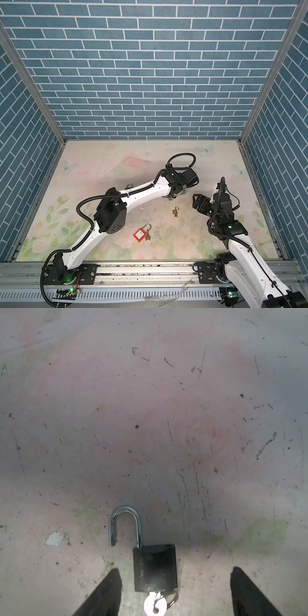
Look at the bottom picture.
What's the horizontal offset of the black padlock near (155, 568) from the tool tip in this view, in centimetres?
Left by 1.3 cm.

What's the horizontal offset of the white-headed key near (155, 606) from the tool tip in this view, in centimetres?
Left by 1.3 cm.

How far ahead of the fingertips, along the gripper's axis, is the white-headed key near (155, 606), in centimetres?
1.6 cm.

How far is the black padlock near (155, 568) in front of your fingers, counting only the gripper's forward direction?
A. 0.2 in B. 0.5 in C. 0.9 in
C. 0.9 in

